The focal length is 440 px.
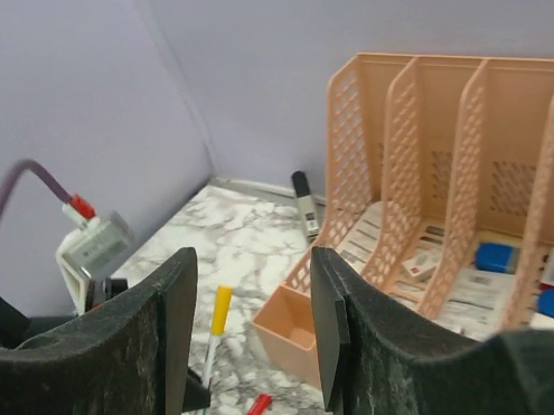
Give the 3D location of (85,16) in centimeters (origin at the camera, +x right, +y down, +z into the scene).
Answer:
(-29.8, -29.8, 67.5)

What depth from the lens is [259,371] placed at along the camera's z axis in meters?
0.57

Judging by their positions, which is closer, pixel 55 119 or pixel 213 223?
pixel 55 119

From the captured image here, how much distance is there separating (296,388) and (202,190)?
49.1 cm

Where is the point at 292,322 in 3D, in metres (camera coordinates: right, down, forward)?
(0.021, 0.154, 0.592)

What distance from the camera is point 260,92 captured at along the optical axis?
733 mm

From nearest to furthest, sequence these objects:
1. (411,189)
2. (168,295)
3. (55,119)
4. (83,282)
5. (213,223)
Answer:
(168,295) → (83,282) → (411,189) → (55,119) → (213,223)

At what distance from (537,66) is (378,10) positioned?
19.0cm

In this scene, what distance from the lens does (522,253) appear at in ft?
1.52

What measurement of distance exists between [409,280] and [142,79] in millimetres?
560

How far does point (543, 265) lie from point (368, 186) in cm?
26.0

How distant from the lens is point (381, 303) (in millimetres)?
94

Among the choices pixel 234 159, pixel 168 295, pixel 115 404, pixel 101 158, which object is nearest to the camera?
pixel 115 404

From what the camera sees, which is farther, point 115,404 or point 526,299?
point 526,299

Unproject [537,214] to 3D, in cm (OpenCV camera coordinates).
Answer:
(28.9, 0.7, 48.7)

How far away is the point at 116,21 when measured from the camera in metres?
0.72

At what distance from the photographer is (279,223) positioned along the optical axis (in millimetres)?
779

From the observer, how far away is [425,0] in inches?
19.34

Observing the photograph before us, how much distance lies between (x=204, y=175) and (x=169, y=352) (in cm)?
86.3

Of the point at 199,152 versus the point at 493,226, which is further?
the point at 199,152

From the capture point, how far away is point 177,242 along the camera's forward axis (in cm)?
80.3

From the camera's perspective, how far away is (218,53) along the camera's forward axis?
2.391ft

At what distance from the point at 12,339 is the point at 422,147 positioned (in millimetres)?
519
